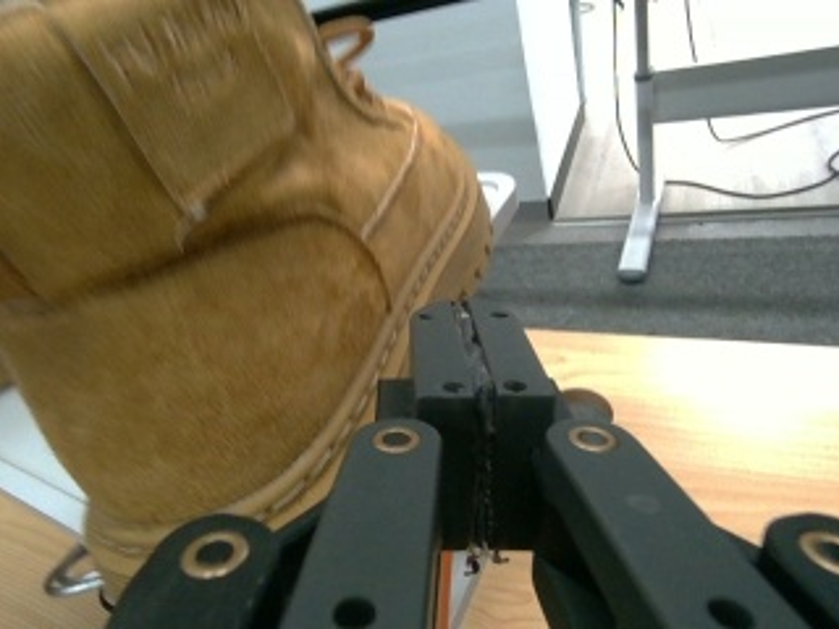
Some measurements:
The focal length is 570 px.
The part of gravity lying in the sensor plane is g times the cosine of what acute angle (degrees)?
35 degrees
